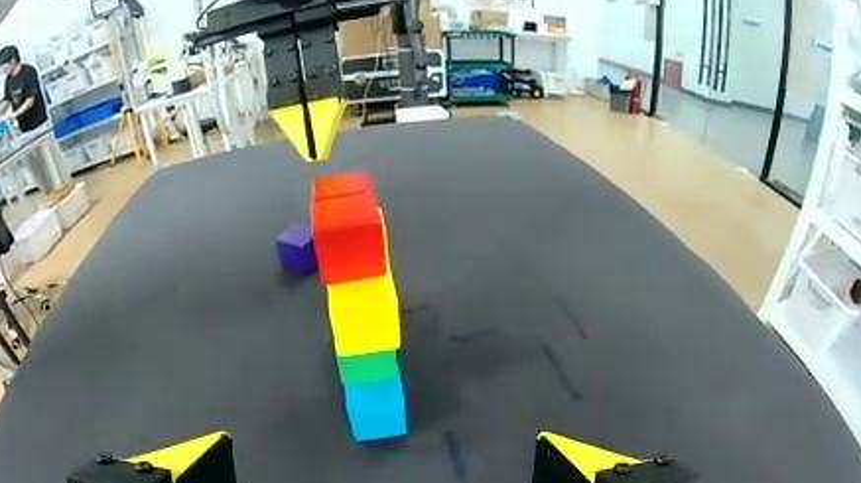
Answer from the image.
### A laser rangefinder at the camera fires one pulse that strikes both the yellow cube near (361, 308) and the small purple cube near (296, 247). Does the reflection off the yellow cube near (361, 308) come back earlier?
Yes

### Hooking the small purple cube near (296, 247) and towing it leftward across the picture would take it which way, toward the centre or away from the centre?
Away from the centre

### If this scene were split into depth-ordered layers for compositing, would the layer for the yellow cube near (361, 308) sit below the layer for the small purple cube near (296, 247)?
No

